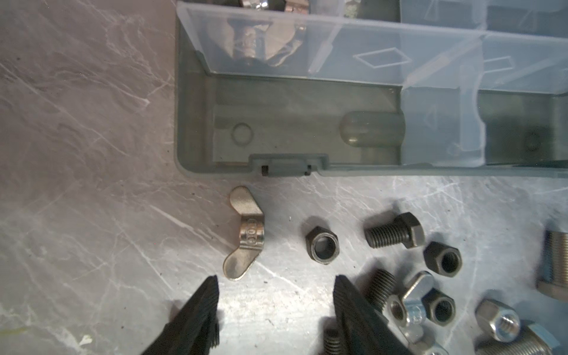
My fingers vs the black bolt at (381, 289): how far apart, left to right?
A: right: 3.0 inches B: left: 3.0 inches
Answer: A
In the camera on the hand, the black bolt at (381, 289) is how much up or down from the gripper center line?
A: down: 1.7 inches B: up: 1.7 inches
Answer: A
Robot, how far forward along the gripper's pointing direction is the black bolt at (381, 289) from your fingertips?
A: 1.8 inches B: 0.7 inches C: 1.1 inches
Answer: C
